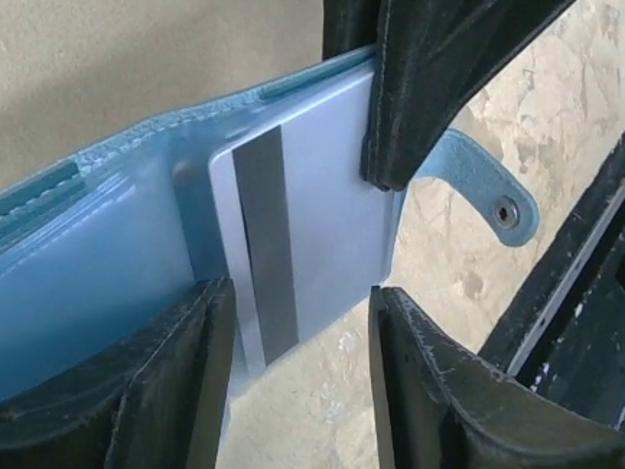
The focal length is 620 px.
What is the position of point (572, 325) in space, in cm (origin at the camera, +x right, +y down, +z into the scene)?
(13.5, 4.7, 32.1)

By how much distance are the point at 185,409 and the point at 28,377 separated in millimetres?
36

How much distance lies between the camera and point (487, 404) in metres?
0.08

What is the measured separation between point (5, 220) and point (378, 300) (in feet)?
0.23

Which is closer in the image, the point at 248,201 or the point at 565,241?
the point at 248,201

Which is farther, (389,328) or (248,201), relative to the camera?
(248,201)

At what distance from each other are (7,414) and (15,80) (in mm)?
123

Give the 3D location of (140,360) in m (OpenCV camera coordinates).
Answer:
(-0.026, 0.019, 0.095)

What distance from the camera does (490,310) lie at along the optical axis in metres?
0.29

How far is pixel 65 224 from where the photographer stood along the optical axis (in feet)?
0.37

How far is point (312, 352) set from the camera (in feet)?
0.73

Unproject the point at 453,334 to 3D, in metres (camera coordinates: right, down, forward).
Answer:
(0.061, 0.043, 0.270)

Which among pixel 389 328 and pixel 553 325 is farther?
pixel 553 325

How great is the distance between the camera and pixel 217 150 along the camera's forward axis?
12.6 centimetres

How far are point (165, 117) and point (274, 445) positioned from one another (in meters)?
0.13

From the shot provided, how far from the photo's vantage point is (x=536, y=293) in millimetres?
312

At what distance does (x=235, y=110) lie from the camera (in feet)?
0.43

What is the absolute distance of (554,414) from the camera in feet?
0.24

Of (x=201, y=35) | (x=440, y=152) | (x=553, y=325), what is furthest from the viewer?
(x=553, y=325)

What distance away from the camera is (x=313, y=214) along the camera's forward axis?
0.16m

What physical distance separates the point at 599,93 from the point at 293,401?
0.914 feet

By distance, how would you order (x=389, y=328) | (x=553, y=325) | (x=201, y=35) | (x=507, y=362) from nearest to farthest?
(x=389, y=328) < (x=201, y=35) < (x=507, y=362) < (x=553, y=325)

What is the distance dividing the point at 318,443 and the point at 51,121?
5.38 inches
